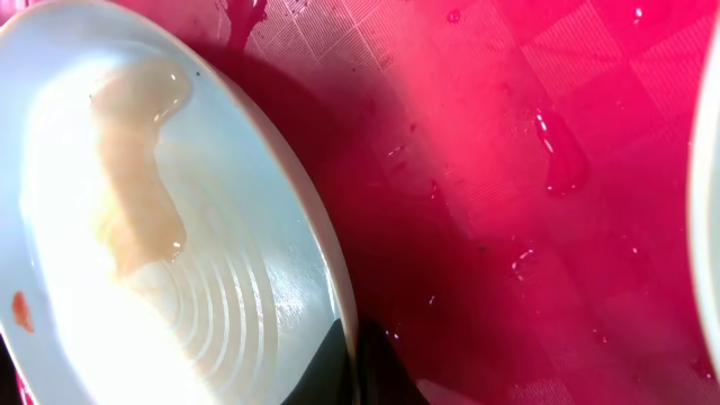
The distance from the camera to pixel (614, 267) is 2.6 in.
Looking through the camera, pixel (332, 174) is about 3.5 in away.
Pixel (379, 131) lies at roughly 3.3 in from the camera.
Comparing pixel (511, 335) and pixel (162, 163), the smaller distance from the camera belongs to pixel (511, 335).
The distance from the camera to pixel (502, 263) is 3.0 in.
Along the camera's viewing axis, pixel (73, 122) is 4.7 in out.
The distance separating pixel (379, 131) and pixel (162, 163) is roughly 2.6 in.
